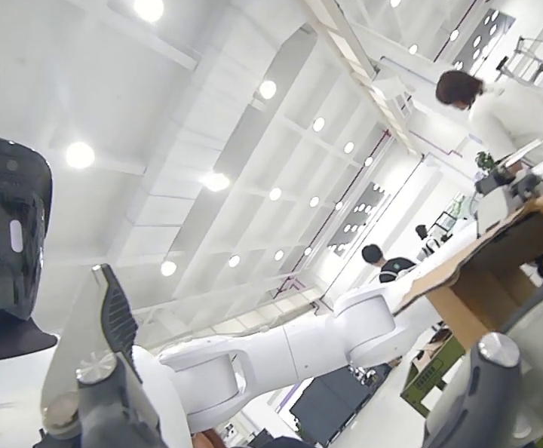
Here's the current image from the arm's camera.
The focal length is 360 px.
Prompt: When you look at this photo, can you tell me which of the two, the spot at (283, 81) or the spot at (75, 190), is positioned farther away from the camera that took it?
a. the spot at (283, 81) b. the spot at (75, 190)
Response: a

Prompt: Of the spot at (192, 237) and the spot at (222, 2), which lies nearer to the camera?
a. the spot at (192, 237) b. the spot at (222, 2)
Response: b

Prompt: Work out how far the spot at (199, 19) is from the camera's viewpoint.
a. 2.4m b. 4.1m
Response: b

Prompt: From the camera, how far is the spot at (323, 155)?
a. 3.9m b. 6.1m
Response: b

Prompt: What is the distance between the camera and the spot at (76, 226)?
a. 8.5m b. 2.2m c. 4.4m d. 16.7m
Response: c

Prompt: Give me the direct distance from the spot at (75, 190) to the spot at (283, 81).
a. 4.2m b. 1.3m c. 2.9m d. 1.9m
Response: c

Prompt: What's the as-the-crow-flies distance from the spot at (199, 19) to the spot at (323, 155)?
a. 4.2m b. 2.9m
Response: b

